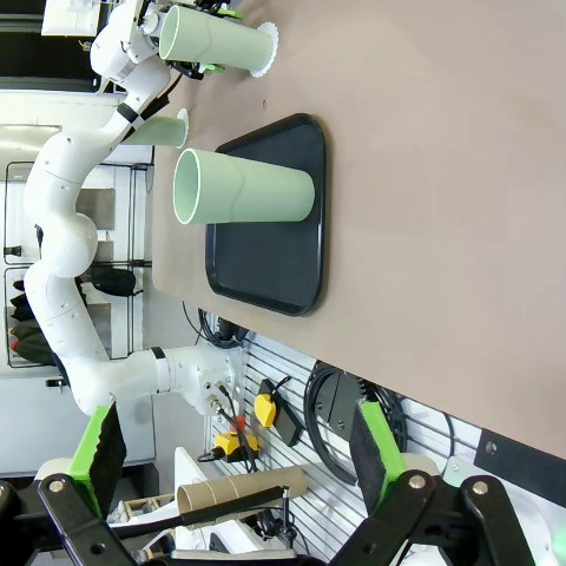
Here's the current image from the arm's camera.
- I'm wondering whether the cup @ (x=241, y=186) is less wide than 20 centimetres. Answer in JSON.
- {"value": true}
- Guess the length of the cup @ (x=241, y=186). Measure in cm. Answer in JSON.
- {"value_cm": 17.4}
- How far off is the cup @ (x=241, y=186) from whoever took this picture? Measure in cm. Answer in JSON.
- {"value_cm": 46.0}
